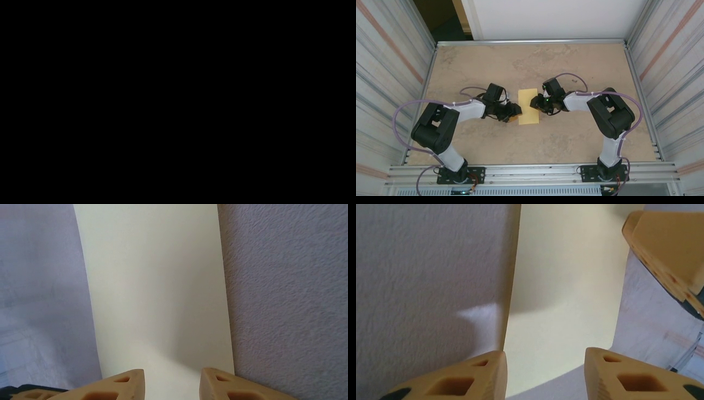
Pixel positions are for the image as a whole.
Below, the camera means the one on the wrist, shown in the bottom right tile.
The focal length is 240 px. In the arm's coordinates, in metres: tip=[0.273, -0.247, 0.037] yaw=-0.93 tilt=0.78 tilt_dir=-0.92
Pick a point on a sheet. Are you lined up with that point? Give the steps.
Sheet: pixel (575, 248)
Going straight down, the gripper lands at: (510, 333)
Error right in the image ~ 0.041 m
Error up in the image ~ 0.031 m
Image right, in the arm's axes = (cos(yaw), sin(yaw)) = (cos(-0.93), sin(-0.93)) = (0.598, -0.802)
Image up, in the arm's axes = (-sin(yaw), cos(yaw)) = (0.802, 0.598)
Move = error right * image right + error up * image up = 0.041 * (0.598, -0.802) + 0.031 * (0.802, 0.598) = (0.049, -0.014) m
Goal = tip + move = (0.273, -0.247) + (0.049, -0.014) = (0.322, -0.261) m
Distance to move = sqrt(0.049**2 + (-0.014)**2) = 0.051 m
Lined up (within 0.02 m)? 0.051 >= 0.02, so no
